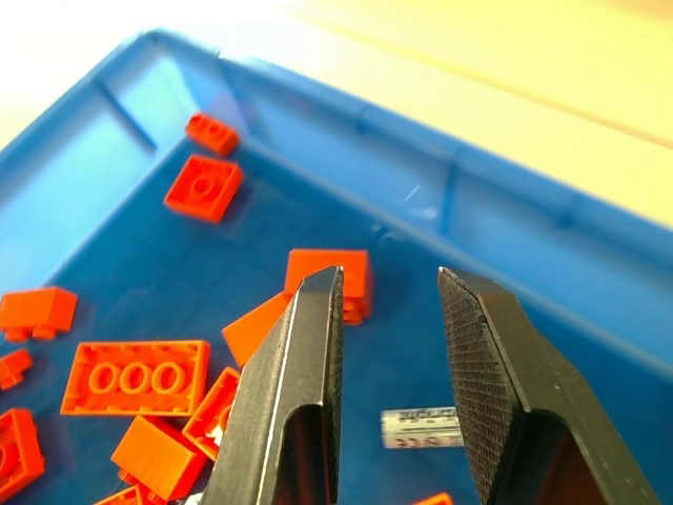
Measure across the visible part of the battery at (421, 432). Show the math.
Physical size ≈ 1.3 cm
Edges: (420, 409), (422, 447)
Size in the image = sqrt((422 - 420)^2 + (447 - 409)^2) = 38 px
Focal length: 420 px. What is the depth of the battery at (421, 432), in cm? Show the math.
Depth = focal length * physical size / size in the image = 420 * 1.3 / 38 = 14.4 cm
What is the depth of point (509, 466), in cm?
6.3
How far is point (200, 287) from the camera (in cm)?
19.5
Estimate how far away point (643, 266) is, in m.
0.122
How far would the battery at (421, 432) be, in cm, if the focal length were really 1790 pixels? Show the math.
Depth = focal length * physical size / size in the image = 1790 * 1.3 / 38 = 61.2 cm
